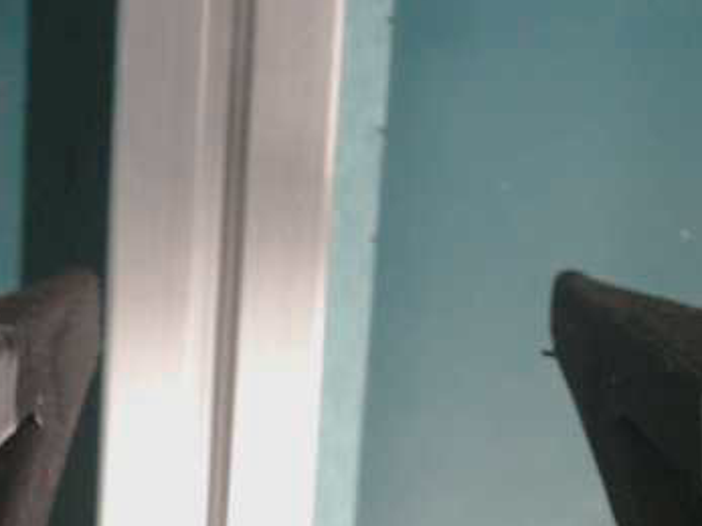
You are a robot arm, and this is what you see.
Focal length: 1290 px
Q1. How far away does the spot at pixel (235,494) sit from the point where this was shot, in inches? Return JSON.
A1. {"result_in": 7.2}

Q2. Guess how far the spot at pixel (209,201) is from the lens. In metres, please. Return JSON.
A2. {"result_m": 0.175}

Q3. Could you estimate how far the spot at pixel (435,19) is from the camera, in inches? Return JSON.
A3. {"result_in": 8.8}

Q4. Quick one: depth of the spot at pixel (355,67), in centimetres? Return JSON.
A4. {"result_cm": 22.3}

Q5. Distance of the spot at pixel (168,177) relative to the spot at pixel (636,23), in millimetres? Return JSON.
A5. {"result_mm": 95}

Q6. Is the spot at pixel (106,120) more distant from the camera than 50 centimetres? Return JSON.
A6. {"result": false}

